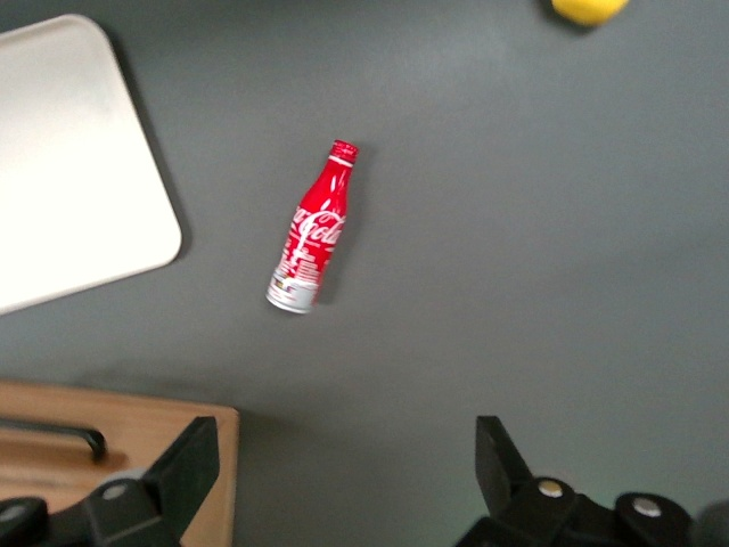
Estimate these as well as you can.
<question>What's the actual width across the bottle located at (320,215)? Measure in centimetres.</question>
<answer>The bottle located at (320,215): about 4.8 centimetres.</answer>
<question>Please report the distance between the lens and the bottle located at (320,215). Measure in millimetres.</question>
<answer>Depth: 435 millimetres.</answer>
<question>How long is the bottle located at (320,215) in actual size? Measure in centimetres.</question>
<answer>Probably 18.3 centimetres.</answer>
